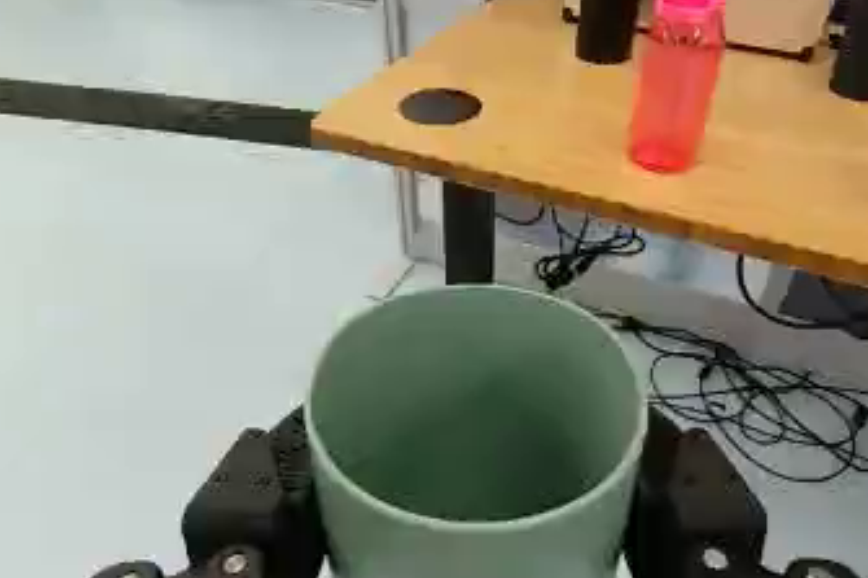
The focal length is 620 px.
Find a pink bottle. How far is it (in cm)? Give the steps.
Pixel: (682, 45)
Opposite edges: (643, 57), (717, 73)
Apparent span = sqrt((717 - 643)^2 + (73 - 57)^2) = 76 px
Actual span: about 6.2 cm
Depth = focal length * actual span / apparent span = 620 * 6.2 / 76 = 50.6 cm
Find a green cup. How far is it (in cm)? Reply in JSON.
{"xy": [475, 413], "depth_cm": 18.3}
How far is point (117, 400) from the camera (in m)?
1.239
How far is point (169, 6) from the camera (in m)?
3.150
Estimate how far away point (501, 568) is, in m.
0.112
